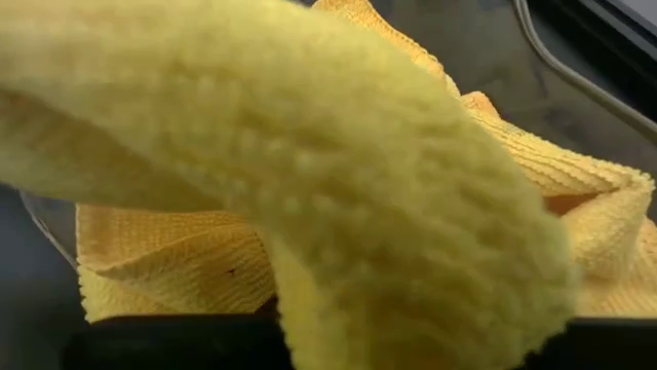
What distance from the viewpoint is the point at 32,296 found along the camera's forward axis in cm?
18.1

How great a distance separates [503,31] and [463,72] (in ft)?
0.142

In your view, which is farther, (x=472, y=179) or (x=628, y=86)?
(x=628, y=86)

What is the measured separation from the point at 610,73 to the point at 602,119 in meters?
0.034

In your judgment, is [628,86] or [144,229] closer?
[144,229]

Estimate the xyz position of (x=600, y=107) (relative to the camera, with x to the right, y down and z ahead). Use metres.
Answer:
(0.149, -0.044, 0.183)

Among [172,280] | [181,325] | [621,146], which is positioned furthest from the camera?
[621,146]

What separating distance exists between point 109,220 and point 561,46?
0.819 feet

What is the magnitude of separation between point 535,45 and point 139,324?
25.0 cm

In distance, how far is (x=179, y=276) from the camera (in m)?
0.069

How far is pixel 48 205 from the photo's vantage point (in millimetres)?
205

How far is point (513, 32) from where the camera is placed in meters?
0.214

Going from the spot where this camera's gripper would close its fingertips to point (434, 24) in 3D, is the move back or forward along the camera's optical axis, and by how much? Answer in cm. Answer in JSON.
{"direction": "forward", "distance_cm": 11.6}

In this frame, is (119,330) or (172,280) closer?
(119,330)

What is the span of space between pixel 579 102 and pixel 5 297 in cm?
33.8

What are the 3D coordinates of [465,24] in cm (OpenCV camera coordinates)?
(9.0, -10.9, 22.1)

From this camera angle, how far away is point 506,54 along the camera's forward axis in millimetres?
208

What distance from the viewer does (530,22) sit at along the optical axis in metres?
0.215

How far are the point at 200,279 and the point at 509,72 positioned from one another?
0.689ft

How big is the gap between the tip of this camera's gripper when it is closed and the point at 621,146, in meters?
0.159

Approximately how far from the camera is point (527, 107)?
0.190m

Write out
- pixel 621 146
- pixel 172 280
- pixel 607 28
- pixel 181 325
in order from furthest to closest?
pixel 607 28 > pixel 621 146 > pixel 172 280 > pixel 181 325

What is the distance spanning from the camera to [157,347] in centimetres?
3.6

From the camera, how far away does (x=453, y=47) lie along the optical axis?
216 millimetres

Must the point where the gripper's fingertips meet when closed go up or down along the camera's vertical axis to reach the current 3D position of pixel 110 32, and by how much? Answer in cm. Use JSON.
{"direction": "up", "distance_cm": 4.2}

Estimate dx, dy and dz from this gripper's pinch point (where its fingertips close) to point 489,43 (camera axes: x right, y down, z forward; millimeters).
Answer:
(91, -111, 104)

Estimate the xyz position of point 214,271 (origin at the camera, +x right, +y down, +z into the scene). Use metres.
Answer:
(-0.024, 0.017, 0.069)
